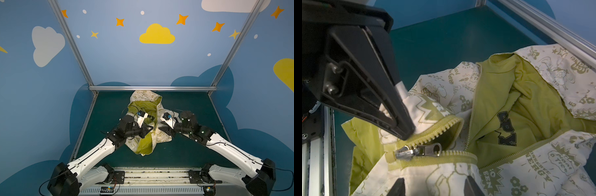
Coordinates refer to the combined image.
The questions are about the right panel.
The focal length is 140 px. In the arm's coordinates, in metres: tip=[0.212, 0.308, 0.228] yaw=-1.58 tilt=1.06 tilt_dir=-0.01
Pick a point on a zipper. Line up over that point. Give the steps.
Zipper: at (434, 124)
Going straight down, the gripper lands at: (430, 186)
Offset right in the image ≈ 0.004 m
Offset up in the image ≈ 0.037 m
Image right, in the arm's axes = (cos(yaw), sin(yaw)) = (cos(-1.58), sin(-1.58)) = (-0.009, -1.000)
Image up, in the arm's axes = (-sin(yaw), cos(yaw)) = (1.000, -0.009)
Move = offset right × image right + offset up × image up = 0.004 × (-0.009, -1.000) + 0.037 × (1.000, -0.009) = (0.037, -0.004) m
New position = tip + move = (0.212, 0.308) + (0.037, -0.004) = (0.249, 0.304) m
Length of the move = √(0.037² + (-0.004)²) = 0.037 m
Lined up before the move (within 0.02 m)? 0.037 ≥ 0.02, so no
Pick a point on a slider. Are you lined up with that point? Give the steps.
Slider: at (416, 151)
Going straight down, the gripper lands at: (430, 186)
Offset right in the image ≈ -0.010 m
Offset up in the image ≈ 0.023 m
Image right, in the arm's axes = (cos(yaw), sin(yaw)) = (cos(-1.58), sin(-1.58)) = (-0.009, -1.000)
Image up, in the arm's axes = (-sin(yaw), cos(yaw)) = (1.000, -0.009)
Move = offset right × image right + offset up × image up = -0.010 × (-0.009, -1.000) + 0.023 × (1.000, -0.009) = (0.023, 0.010) m
New position = tip + move = (0.212, 0.308) + (0.023, 0.010) = (0.235, 0.318) m
Length of the move = √(0.023² + 0.010²) = 0.025 m
Lined up (within 0.02 m)? 0.025 ≥ 0.02, so no
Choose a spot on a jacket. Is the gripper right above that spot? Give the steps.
Jacket: at (533, 184)
Going straight down, the gripper lands at: (430, 186)
Offset right in the image ≈ 0.185 m
Offset up in the image ≈ 0.016 m
Image right, in the arm's axes = (cos(yaw), sin(yaw)) = (cos(-1.58), sin(-1.58)) = (-0.009, -1.000)
Image up, in the arm's axes = (-sin(yaw), cos(yaw)) = (1.000, -0.009)
Move = offset right × image right + offset up × image up = 0.185 × (-0.009, -1.000) + 0.016 × (1.000, -0.009) = (0.014, -0.185) m
New position = tip + move = (0.212, 0.308) + (0.014, -0.185) = (0.226, 0.123) m
Length of the move = √(0.014² + (-0.185)²) = 0.186 m
Lined up (within 0.02 m)? 0.186 ≥ 0.02, so no
